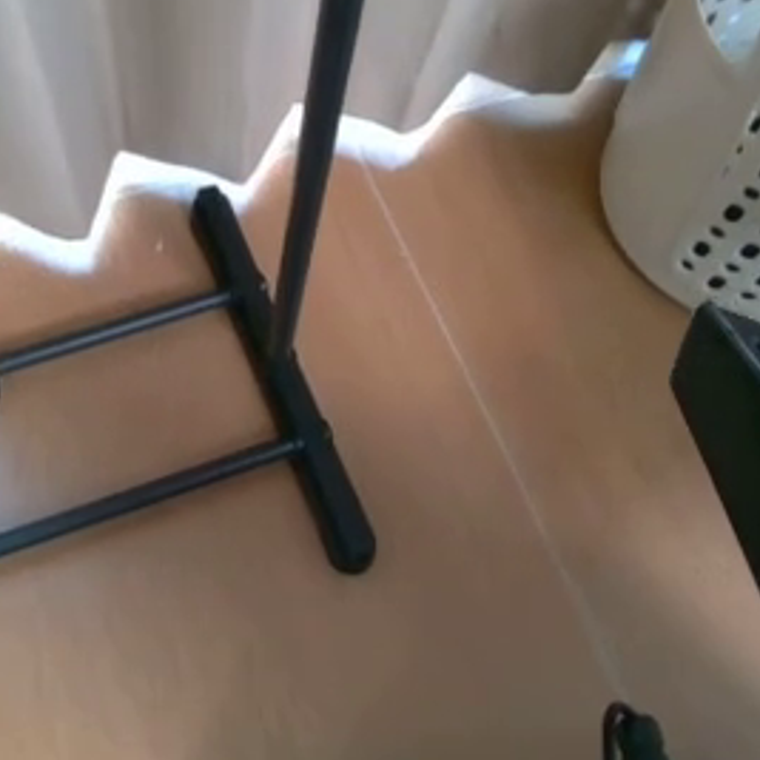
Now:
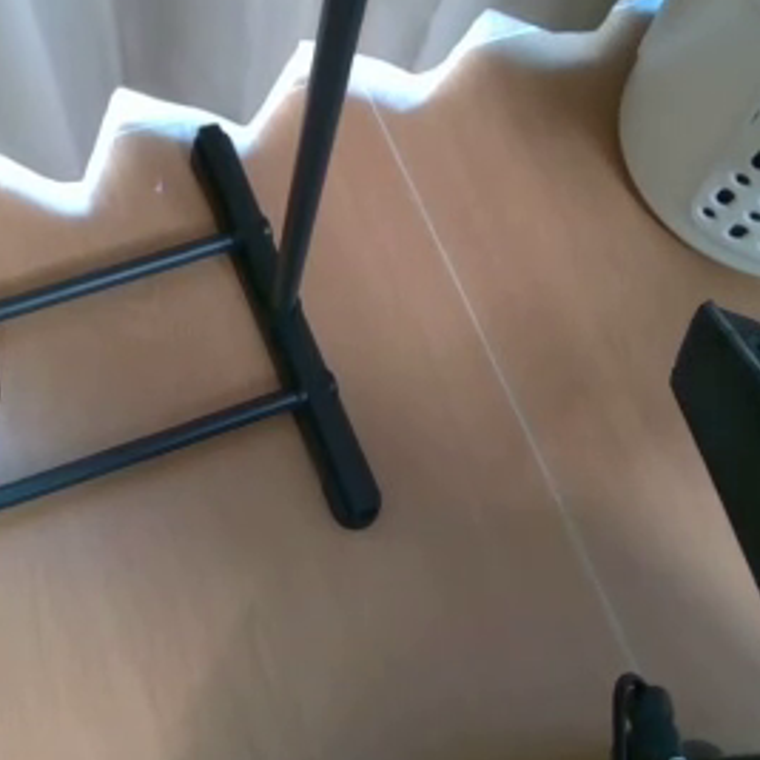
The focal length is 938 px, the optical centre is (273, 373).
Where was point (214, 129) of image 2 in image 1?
[212, 190]
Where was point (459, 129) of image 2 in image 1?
[446, 187]
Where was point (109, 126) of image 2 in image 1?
[112, 188]
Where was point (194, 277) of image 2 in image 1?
[193, 330]
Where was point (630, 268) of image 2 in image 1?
[614, 319]
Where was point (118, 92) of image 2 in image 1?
[120, 156]
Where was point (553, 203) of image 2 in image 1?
[538, 258]
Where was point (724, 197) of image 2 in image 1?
[700, 250]
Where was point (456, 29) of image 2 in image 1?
[440, 90]
